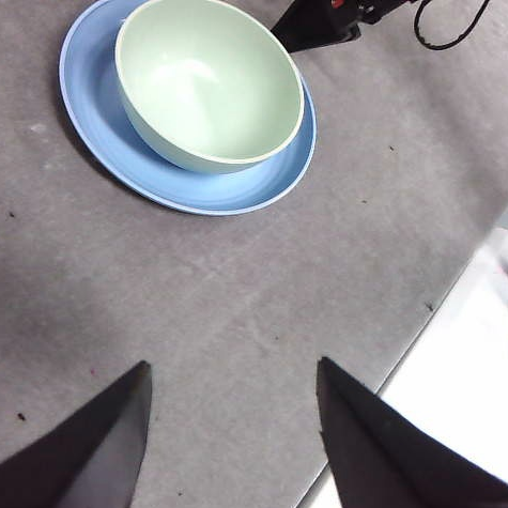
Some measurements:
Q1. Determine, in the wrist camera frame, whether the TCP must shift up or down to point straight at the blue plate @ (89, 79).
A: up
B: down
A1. A

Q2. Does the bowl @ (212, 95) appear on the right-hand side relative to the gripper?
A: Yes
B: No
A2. B

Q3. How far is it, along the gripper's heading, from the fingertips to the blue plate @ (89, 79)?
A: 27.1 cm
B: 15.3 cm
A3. A

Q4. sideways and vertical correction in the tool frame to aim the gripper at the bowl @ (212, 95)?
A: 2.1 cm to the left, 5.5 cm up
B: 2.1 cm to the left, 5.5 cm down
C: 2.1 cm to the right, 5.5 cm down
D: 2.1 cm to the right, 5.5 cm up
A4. A

